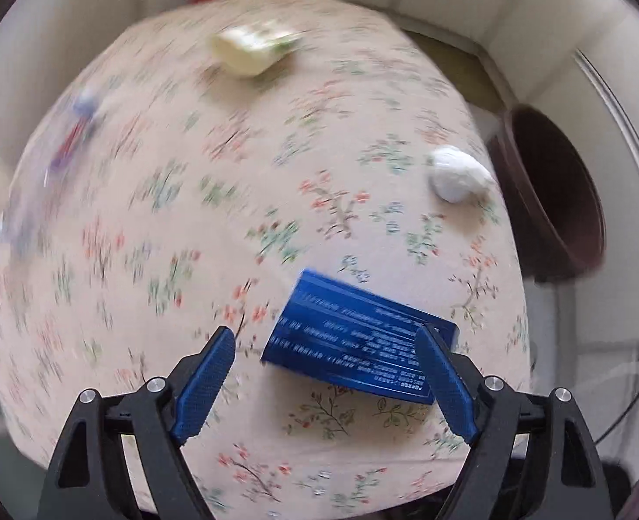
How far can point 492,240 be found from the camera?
21.5 cm

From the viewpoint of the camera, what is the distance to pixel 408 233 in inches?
7.98

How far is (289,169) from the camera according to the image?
0.662 feet

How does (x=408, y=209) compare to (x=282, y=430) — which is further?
(x=408, y=209)

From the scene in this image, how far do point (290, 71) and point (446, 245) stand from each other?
0.233 meters

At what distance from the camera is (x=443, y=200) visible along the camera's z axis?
0.216 meters

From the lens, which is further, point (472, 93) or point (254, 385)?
point (472, 93)

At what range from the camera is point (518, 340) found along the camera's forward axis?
0.196m

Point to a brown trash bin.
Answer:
(561, 193)

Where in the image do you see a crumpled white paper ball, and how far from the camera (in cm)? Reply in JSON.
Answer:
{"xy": [459, 179], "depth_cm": 19.6}

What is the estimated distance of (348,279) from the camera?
0.615 feet

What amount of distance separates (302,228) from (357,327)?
8.5 cm

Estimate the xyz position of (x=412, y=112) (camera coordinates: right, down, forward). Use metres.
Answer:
(0.097, -0.155, 0.239)

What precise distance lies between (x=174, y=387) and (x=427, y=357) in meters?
0.093

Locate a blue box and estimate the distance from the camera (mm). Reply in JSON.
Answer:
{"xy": [358, 348], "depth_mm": 136}

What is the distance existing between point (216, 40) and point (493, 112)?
863mm

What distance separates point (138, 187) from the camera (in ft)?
0.596

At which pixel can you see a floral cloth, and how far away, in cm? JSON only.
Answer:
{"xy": [164, 214], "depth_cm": 18.0}

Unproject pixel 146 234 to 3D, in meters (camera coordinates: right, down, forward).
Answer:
(-0.132, -0.020, 0.175)

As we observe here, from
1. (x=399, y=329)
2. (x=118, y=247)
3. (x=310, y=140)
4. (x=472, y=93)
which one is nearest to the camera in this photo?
(x=399, y=329)

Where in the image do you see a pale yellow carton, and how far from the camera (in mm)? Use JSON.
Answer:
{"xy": [249, 51], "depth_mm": 186}

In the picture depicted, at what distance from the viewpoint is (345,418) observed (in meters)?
0.163
